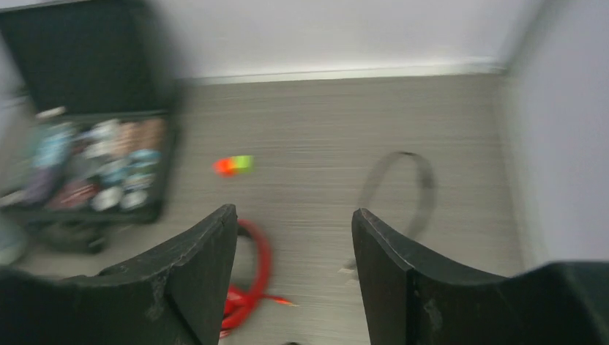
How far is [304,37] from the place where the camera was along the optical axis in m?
0.598

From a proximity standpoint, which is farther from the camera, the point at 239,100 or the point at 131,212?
the point at 239,100

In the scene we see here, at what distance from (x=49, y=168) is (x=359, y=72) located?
0.633m

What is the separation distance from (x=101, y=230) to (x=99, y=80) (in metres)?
0.299

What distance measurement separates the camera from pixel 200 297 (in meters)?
0.094

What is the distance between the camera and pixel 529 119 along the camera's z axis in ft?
1.747

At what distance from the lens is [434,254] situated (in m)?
0.090

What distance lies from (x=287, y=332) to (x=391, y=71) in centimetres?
51.1

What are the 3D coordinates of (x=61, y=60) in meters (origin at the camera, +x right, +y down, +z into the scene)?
(-0.480, -0.221, 0.613)

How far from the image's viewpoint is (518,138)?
53.8 centimetres

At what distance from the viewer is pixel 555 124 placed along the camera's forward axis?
1.534ft

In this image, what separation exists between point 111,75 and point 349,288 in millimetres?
592

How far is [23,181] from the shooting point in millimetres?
595

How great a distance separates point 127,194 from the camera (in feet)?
1.827

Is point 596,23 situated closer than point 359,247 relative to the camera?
No

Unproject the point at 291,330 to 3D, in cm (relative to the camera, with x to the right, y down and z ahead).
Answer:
(-1.9, 23.6, 46.7)

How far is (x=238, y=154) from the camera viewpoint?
612 mm

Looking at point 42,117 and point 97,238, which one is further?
point 42,117

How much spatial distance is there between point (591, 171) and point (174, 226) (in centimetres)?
62.6

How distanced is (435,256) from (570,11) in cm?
55.3

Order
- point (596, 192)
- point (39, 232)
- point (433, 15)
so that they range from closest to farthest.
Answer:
point (596, 192) → point (433, 15) → point (39, 232)

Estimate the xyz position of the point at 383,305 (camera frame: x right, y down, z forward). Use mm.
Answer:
(24, 40, 95)

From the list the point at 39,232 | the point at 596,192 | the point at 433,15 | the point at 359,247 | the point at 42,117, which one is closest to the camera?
the point at 359,247
